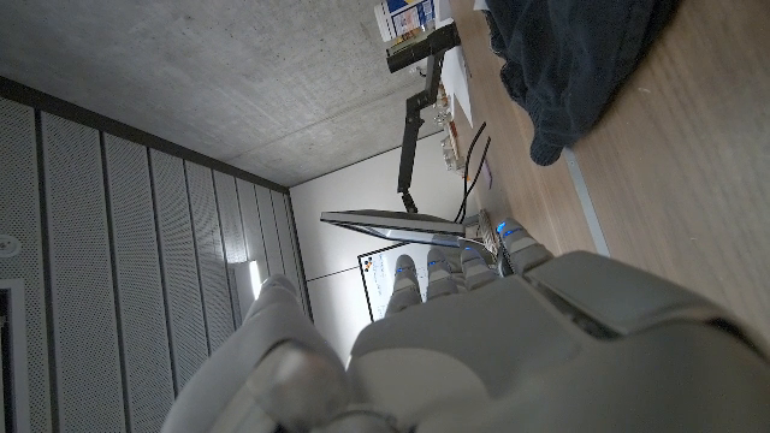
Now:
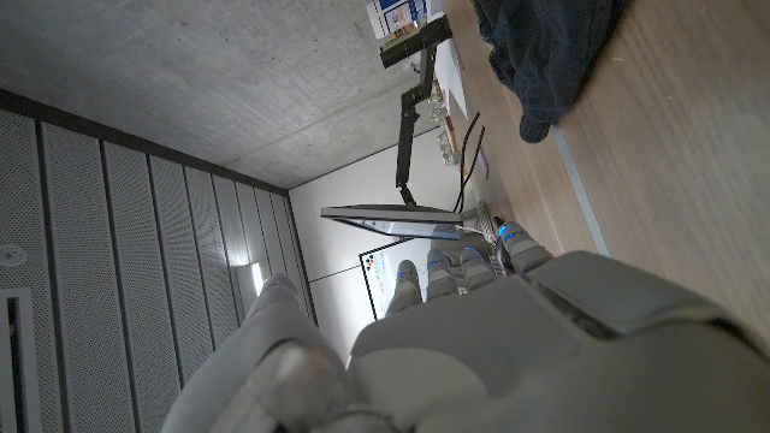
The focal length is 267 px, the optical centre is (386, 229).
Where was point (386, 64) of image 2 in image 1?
[393, 69]
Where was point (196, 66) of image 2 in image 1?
[200, 61]
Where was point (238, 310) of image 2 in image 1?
[235, 310]
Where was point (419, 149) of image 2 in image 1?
[422, 152]
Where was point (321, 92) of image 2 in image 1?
[326, 91]
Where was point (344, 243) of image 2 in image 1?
[344, 243]
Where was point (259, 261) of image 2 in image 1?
[257, 260]
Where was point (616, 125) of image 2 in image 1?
[637, 158]
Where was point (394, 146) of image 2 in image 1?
[396, 148]
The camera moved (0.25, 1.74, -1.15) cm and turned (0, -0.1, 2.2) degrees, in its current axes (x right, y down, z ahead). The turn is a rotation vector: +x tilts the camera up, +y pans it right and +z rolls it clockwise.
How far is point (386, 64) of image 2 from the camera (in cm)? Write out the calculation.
In image 1: (393, 69)
Lens distortion: small, but non-square pixels can throw off triangulation
Estimated depth ≈ 68.1 cm
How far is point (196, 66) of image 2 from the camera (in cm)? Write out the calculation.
In image 1: (200, 61)
Lens distortion: small, but non-square pixels can throw off triangulation
Estimated depth ≈ 114.4 cm
